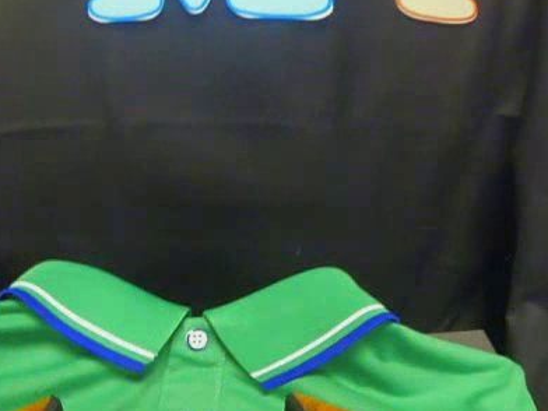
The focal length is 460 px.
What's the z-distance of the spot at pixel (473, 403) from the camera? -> 16.8 cm.
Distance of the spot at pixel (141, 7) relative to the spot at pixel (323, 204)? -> 45.3 cm.
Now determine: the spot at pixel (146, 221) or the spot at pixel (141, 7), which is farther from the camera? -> The spot at pixel (146, 221).
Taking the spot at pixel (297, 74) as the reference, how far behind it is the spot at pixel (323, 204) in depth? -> 10.1 cm.
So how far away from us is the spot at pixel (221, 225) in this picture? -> 74.6 cm.
